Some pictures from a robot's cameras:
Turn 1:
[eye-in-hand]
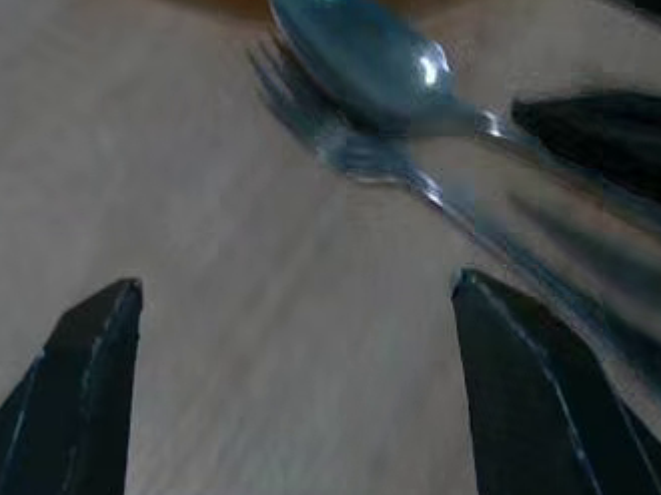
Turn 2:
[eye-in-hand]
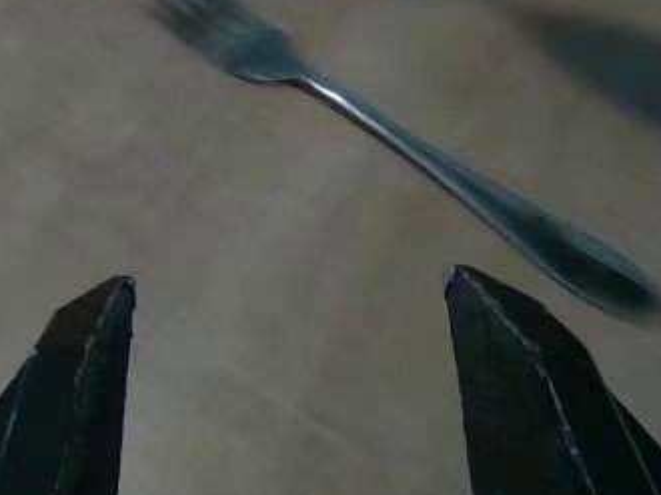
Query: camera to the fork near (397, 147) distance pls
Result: 0.219 m
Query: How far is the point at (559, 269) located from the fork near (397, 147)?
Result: 0.050 m
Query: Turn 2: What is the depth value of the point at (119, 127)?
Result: 0.209 m
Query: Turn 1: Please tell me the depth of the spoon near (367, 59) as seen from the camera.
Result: 0.235 m
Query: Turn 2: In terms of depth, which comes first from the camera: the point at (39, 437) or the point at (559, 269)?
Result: the point at (39, 437)
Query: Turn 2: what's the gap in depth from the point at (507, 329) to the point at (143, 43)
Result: 0.132 m
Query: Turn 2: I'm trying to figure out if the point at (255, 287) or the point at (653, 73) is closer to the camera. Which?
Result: the point at (255, 287)
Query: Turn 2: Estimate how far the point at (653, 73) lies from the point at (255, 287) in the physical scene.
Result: 0.137 m
